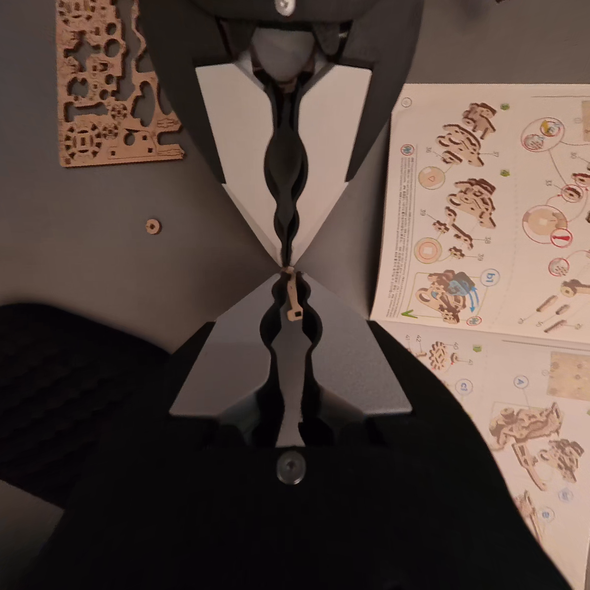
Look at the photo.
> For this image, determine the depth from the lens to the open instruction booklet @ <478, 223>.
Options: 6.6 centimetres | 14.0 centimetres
14.0 centimetres
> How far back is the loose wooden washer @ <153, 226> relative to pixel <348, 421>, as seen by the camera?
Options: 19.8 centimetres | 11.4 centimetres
11.4 centimetres
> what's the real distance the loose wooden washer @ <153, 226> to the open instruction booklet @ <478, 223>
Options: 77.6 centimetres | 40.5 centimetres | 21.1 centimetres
21.1 centimetres
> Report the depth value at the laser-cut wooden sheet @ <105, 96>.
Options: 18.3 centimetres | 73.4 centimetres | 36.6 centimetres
18.3 centimetres
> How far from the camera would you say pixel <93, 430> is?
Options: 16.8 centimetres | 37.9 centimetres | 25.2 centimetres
16.8 centimetres
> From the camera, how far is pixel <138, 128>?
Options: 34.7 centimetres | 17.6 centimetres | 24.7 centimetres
17.6 centimetres
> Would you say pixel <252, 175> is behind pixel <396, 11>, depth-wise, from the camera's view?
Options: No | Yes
Yes
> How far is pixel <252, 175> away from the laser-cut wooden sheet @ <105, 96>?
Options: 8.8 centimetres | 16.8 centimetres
16.8 centimetres
